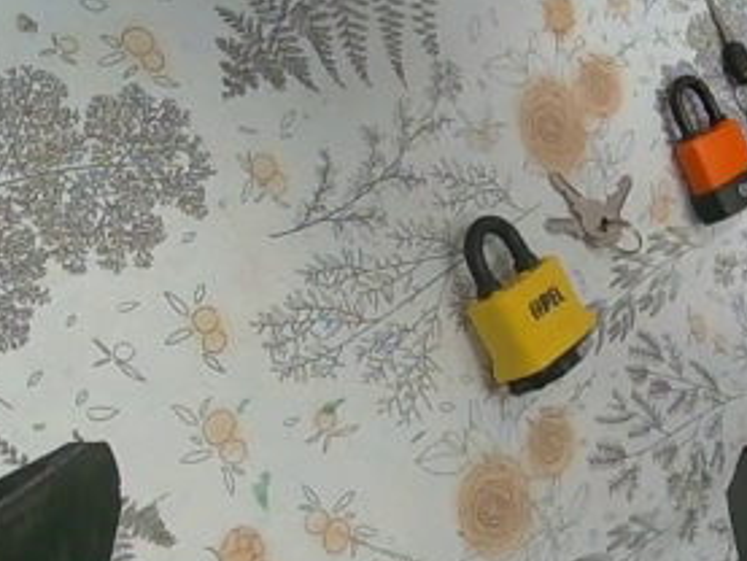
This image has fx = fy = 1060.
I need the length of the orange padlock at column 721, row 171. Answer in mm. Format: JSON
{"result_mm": 74}
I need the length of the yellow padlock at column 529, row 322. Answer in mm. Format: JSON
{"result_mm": 71}
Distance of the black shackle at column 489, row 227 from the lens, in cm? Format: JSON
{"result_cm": 42.9}
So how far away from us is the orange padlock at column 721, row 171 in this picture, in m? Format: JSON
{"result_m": 0.520}
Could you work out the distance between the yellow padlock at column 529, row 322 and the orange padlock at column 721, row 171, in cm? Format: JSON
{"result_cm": 16.6}
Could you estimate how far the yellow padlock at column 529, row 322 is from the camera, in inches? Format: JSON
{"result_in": 16.4}
